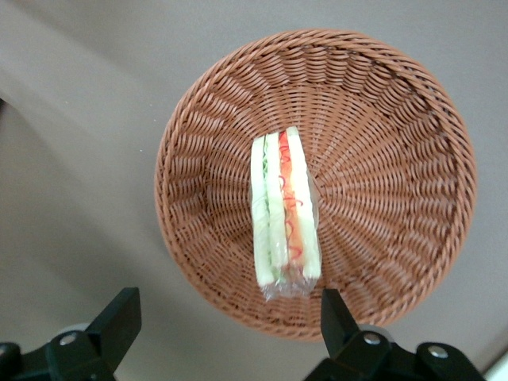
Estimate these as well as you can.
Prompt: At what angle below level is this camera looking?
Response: around 79 deg

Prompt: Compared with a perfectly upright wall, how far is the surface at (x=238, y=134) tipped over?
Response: around 87 deg

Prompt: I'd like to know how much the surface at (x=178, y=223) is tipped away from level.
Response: around 59 deg

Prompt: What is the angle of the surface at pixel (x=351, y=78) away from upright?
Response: around 25 deg

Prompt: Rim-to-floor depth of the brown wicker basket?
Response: around 4.3 cm

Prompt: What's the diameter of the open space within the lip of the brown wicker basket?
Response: around 27.3 cm

